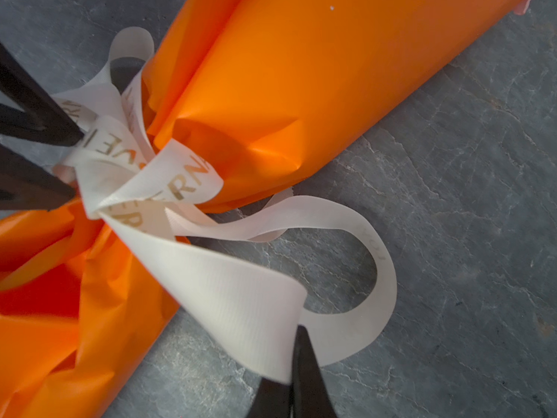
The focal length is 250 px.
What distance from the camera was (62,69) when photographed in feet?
0.644

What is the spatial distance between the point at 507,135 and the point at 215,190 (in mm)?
260

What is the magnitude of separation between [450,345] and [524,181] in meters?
0.148

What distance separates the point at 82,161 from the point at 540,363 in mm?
334

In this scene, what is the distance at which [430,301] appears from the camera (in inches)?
7.76

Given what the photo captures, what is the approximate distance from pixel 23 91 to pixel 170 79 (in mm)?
55

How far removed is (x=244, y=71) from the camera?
0.321ft

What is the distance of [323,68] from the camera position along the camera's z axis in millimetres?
100

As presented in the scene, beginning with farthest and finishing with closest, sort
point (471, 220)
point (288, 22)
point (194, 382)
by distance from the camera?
point (471, 220) → point (194, 382) → point (288, 22)

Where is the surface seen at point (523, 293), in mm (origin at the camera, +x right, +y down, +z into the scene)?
(204, 65, 202)

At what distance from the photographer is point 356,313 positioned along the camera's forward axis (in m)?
0.192

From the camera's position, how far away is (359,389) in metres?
0.189

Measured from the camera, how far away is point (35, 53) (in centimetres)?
19.6

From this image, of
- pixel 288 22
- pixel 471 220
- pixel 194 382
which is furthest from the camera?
pixel 471 220

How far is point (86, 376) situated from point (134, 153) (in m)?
0.104

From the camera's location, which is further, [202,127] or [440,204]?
[440,204]

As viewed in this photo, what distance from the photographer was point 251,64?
0.318ft

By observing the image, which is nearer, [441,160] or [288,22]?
[288,22]

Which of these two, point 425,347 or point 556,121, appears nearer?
point 425,347

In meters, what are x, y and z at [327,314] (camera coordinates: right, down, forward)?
(0.038, 0.075, 0.191)

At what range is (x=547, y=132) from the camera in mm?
215

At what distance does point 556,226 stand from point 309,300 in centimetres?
22.5

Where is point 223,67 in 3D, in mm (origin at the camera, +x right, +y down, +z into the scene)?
(-22, -53, 99)
